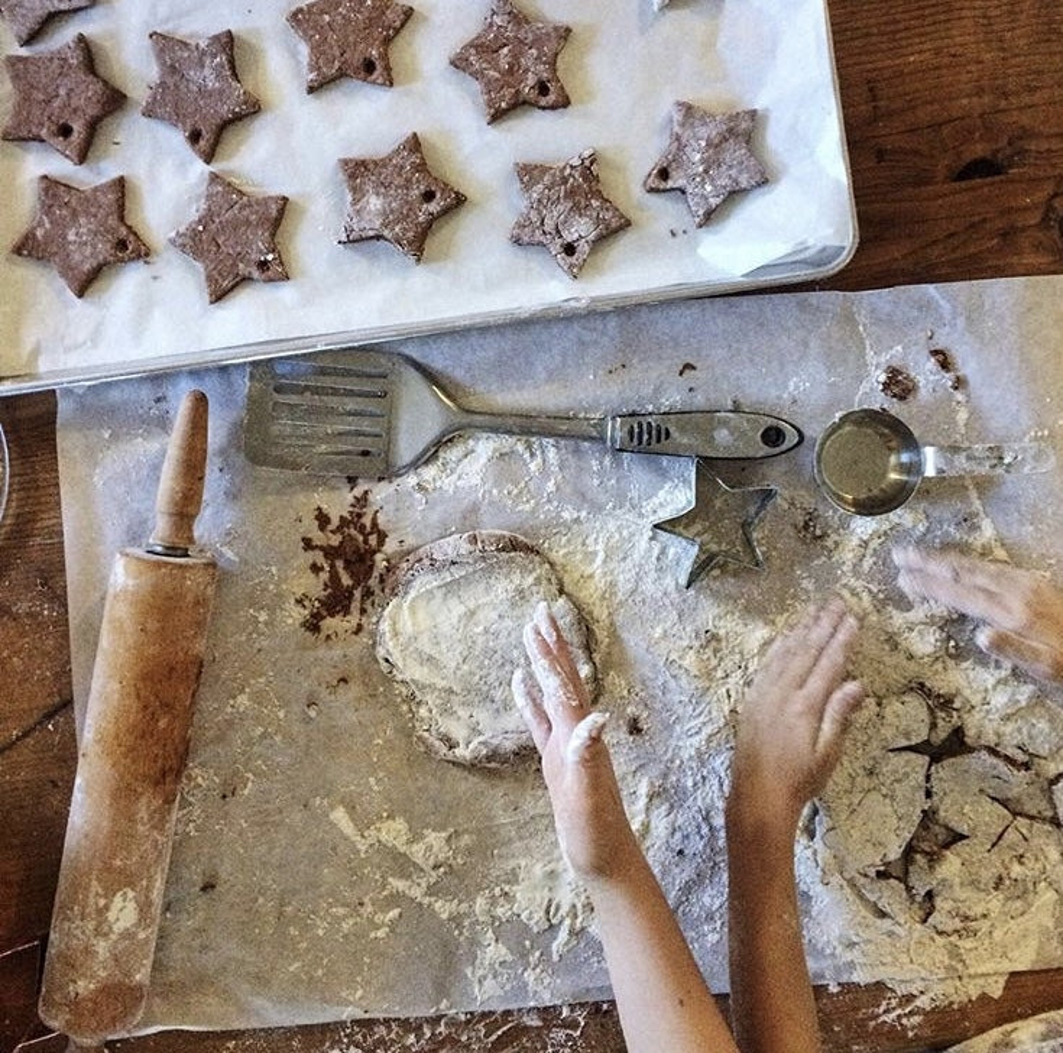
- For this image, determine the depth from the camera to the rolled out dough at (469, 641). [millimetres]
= 923
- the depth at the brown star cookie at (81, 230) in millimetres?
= 923
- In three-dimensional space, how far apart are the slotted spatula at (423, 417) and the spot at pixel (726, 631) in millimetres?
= 206
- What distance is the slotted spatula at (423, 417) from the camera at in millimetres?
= 930
